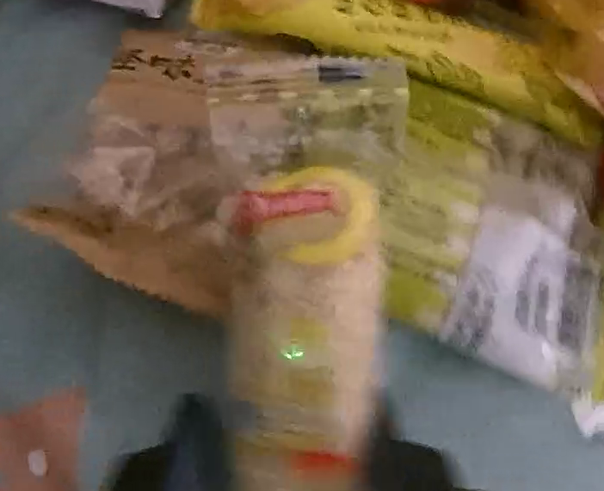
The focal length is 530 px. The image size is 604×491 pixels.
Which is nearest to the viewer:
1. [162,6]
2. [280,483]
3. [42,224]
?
[280,483]

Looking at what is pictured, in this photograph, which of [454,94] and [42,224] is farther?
[454,94]

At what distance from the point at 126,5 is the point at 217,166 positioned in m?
0.088

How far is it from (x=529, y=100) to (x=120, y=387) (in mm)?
143

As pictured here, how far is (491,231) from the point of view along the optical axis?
0.127m

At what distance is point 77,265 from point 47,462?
0.182ft

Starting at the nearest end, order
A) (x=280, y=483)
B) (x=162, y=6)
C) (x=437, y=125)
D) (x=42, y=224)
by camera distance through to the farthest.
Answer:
(x=280, y=483) → (x=42, y=224) → (x=437, y=125) → (x=162, y=6)

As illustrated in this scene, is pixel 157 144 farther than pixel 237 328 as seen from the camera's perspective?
Yes

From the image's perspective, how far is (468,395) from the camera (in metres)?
0.126

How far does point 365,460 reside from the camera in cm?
9.5

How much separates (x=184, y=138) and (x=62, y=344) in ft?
0.210

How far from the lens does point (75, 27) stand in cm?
17.9

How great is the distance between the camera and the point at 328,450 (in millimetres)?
95

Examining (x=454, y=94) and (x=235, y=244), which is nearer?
(x=235, y=244)

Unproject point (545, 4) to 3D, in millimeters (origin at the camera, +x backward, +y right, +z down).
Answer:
(-156, 84, -84)

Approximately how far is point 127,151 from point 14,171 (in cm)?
5.5

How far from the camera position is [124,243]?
121mm

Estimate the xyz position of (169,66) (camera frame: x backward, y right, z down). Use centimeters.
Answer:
(-14.0, -3.7, -5.1)

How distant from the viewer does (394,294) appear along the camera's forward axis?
0.122 m

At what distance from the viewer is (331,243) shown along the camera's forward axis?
3.96 inches

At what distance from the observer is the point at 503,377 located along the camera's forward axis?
0.128 m

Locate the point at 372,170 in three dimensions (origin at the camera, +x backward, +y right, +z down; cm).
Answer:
(-11.3, 1.5, -1.6)

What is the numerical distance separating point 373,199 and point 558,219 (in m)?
0.060
